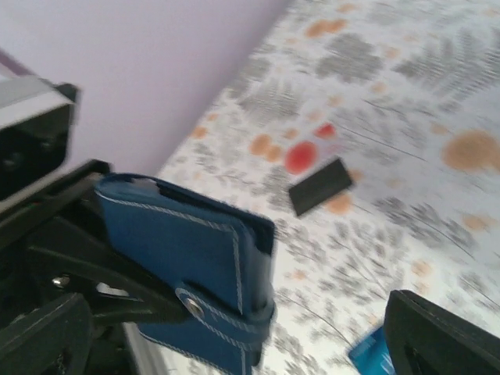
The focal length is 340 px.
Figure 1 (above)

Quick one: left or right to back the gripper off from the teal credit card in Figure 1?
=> left
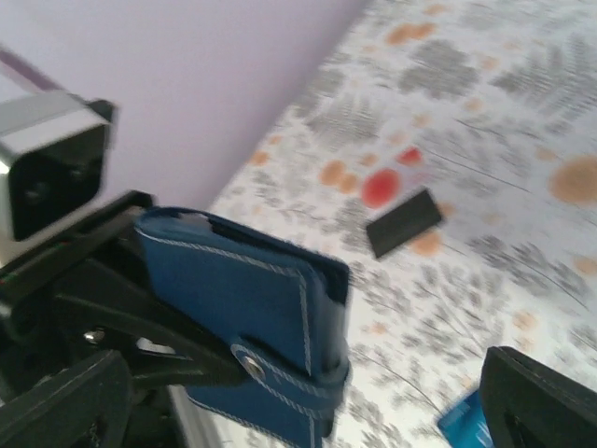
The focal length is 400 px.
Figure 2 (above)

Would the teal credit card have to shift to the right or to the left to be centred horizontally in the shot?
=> left
